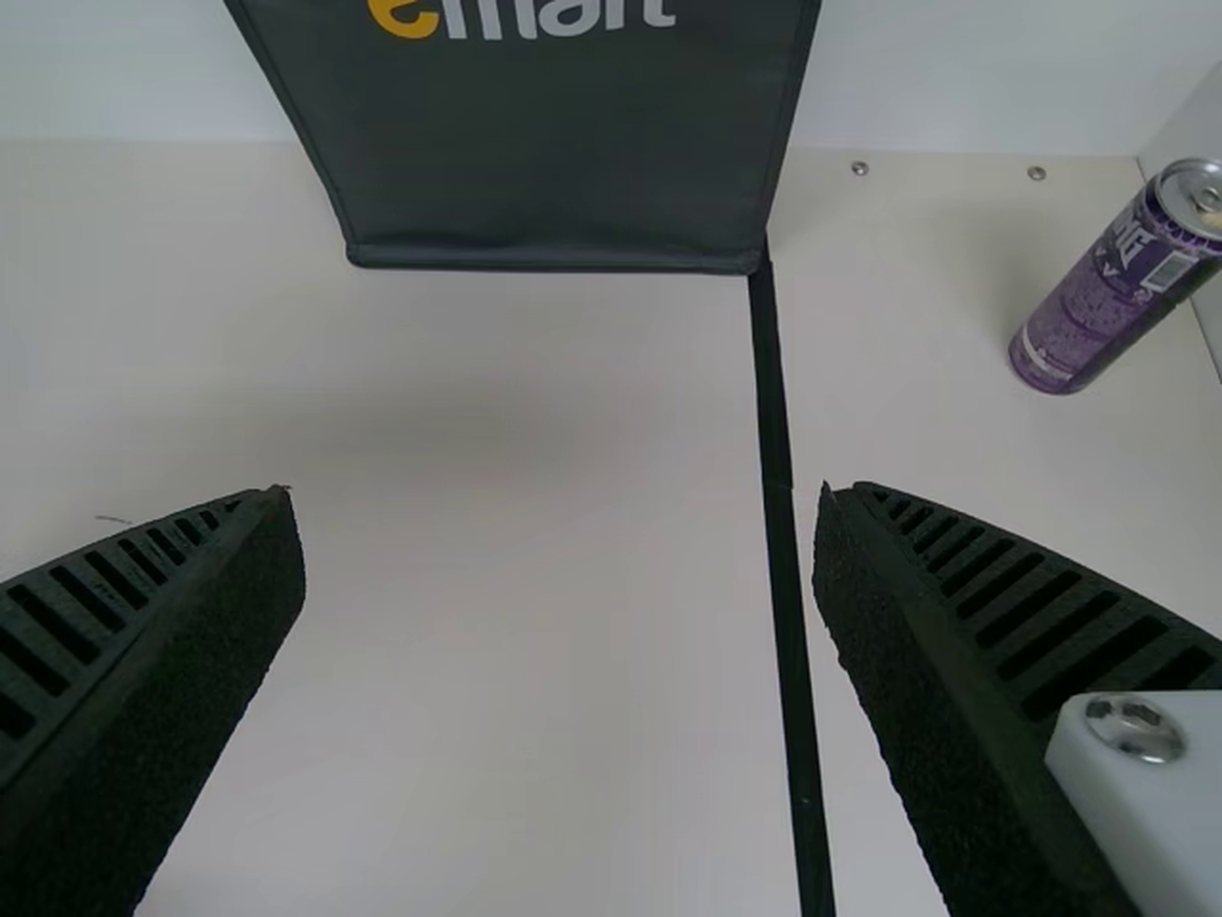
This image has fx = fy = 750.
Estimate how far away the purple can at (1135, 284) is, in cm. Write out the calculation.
Physical size: about 5.4 cm
Endpoints: (1096, 244), (1166, 315)
Apparent size = sqrt((1166 - 1096)^2 + (315 - 244)^2) = 100 px
Depth = focal length * physical size / apparent size = 750 * 5.4 / 100 = 40.5 cm
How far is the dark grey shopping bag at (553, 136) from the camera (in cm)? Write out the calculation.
Physical size: about 28.7 cm
Endpoints: (300, 136), (787, 136)
Apparent size = 787 - 300 = 487 px
Depth = focal length * physical size / apparent size = 750 * 28.7 / 487 = 44.2 cm
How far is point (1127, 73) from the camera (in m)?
0.531
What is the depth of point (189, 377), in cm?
49.4
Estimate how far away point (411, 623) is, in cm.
42.7
